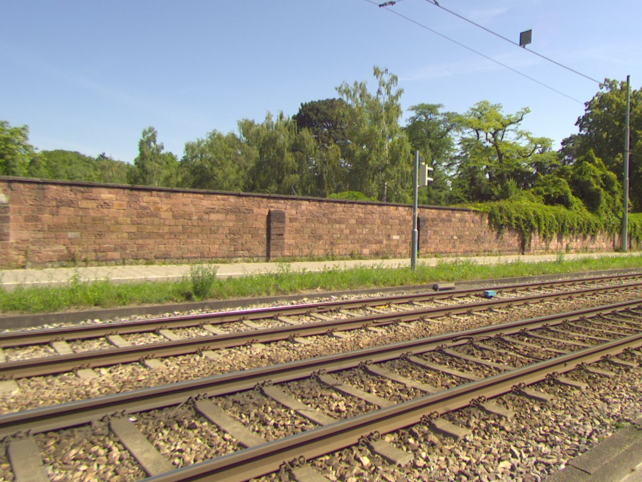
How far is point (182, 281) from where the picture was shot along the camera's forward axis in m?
9.50

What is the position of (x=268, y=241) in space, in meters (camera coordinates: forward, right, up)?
(16.03, -1.64, -0.02)

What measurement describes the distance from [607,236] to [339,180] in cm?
2256

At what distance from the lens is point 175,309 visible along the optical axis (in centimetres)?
826

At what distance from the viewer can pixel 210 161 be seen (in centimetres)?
6391

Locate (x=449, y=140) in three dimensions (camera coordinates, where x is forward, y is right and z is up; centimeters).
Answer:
(7667, 2016, 1499)

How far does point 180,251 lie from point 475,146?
126ft

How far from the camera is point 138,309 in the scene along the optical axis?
791cm

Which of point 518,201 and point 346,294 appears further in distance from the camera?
point 518,201

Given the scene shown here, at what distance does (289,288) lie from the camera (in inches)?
381

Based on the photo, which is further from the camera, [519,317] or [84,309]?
[519,317]

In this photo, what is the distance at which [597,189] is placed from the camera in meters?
29.8

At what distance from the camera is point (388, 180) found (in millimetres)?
40308

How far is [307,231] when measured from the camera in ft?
55.5

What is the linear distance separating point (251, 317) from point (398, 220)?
12.2 m

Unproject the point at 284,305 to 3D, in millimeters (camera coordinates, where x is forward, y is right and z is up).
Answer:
(9231, -651, -1130)

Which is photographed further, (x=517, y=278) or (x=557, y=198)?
(x=557, y=198)

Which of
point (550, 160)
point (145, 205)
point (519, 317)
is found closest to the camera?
point (519, 317)

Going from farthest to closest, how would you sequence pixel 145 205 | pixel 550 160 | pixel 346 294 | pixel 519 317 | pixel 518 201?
1. pixel 550 160
2. pixel 518 201
3. pixel 145 205
4. pixel 346 294
5. pixel 519 317

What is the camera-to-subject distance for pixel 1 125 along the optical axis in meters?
64.2

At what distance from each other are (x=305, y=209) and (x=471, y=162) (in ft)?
113

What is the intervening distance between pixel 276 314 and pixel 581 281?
10.6 m

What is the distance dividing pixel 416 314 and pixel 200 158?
190 feet
